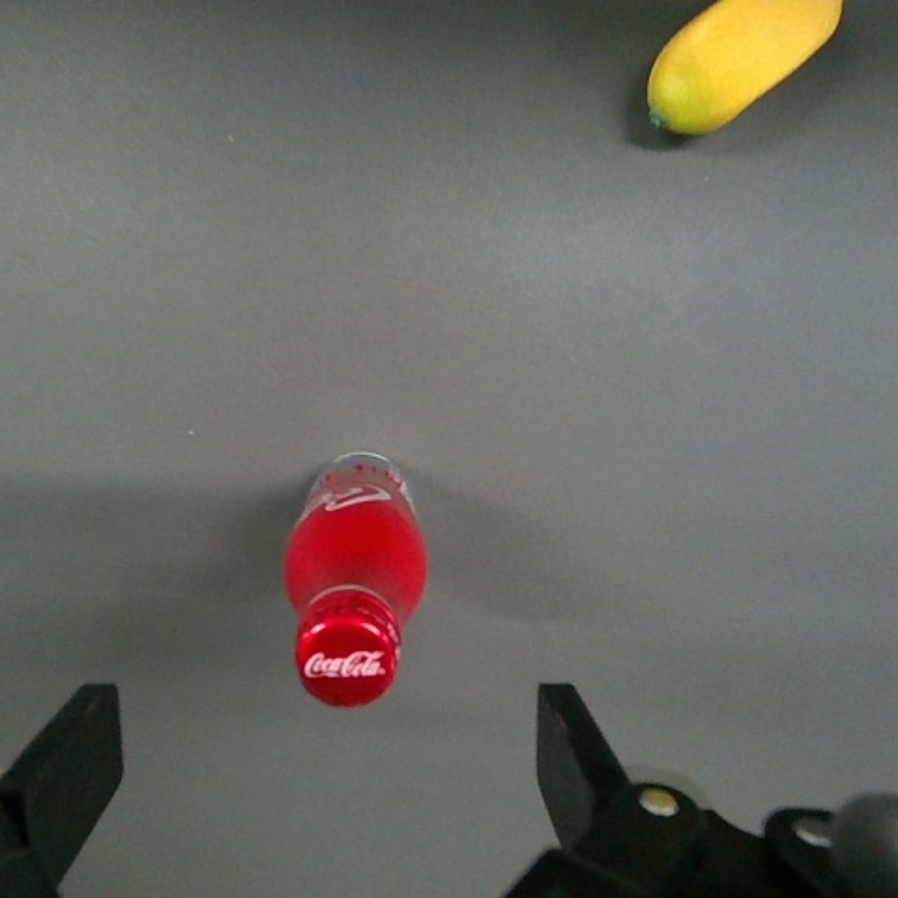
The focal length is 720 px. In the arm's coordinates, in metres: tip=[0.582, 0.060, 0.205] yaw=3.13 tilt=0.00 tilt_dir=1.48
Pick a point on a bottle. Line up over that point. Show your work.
Bottle: pixel (354, 565)
Spot straight below the gripper: (326, 654)
Gap right in the image ≈ 0.007 m
Gap up in the image ≈ 0.012 m
Image right, in the arm's axes = (cos(yaw), sin(yaw)) = (cos(3.13), sin(3.13)) = (-1.000, 0.012)
Image up, in the arm's axes = (-sin(yaw), cos(yaw)) = (-0.012, -1.000)
Move = gap right · image right + gap up · image up = 0.007 · (-1.000, 0.012) + 0.012 · (-0.012, -1.000) = (-0.007, -0.012) m
New position = tip + move = (0.582, 0.060) + (-0.007, -0.012) = (0.575, 0.048) m
Length of the move = √((-0.007)² + (-0.012)²) = 0.014 m
Lined up before the move (within 0.02 m)? 0.014 < 0.02, so yes
